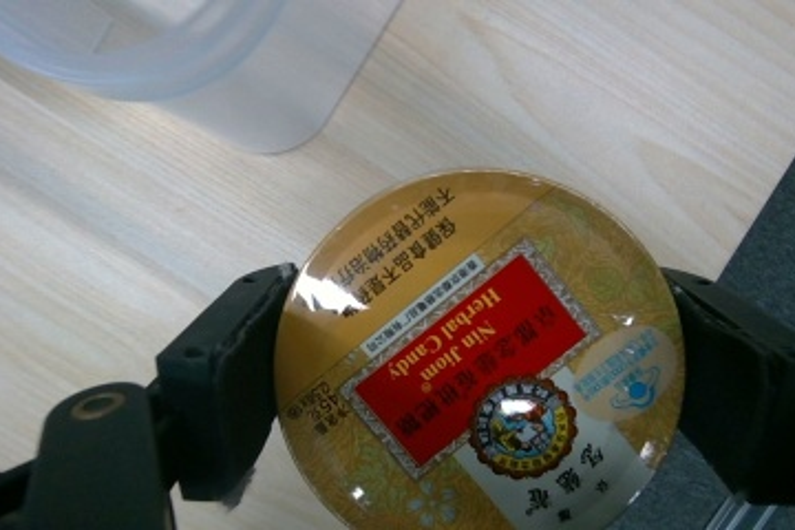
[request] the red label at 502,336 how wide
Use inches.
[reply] About 0.5 in, judging by the image.
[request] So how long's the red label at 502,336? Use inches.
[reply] I'd guess 1.2 in.
